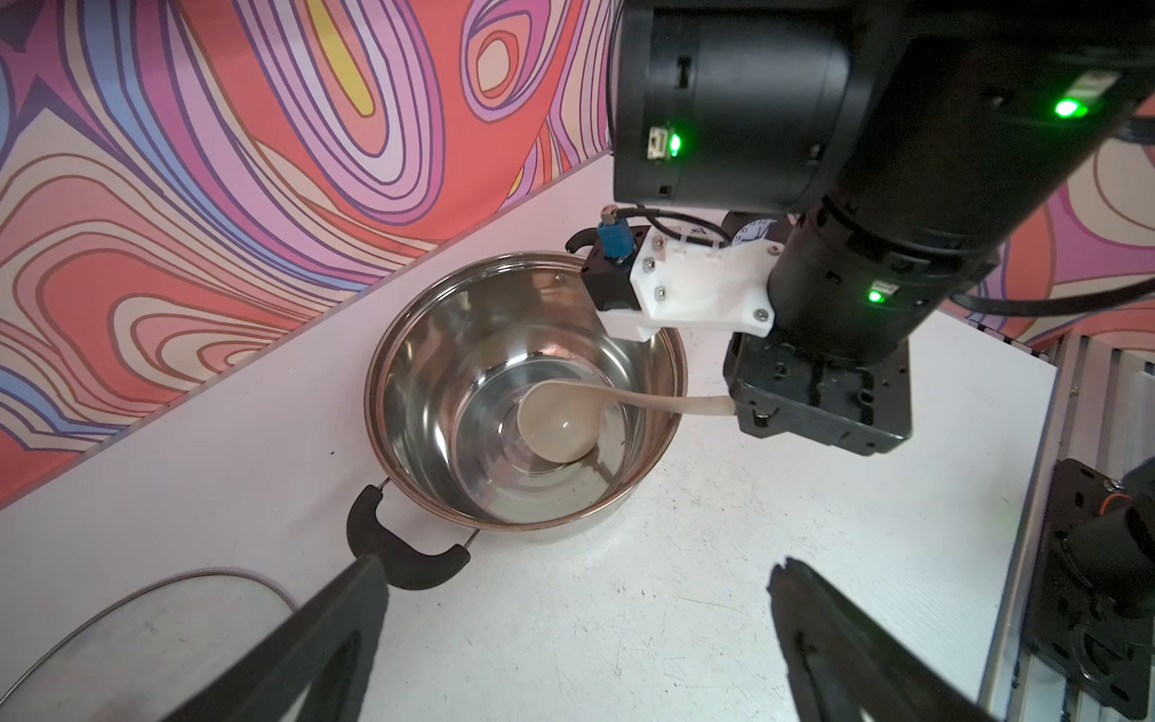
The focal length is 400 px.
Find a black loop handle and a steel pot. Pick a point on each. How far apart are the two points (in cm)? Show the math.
Black loop handle: pixel (415, 570), depth ≈ 24.3 cm
Steel pot: pixel (503, 327), depth ≈ 43.2 cm
Offset across the image ≈ 15.0 cm
Depth offset = 43.2 - 24.3 = 18.9 cm
Straight-line distance = √(offset across the image² + depth offset²) = √(15.0² + 18.9²) = 24.1 cm
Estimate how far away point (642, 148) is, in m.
0.101
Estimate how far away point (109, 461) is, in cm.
41.2
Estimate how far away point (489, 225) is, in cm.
65.5
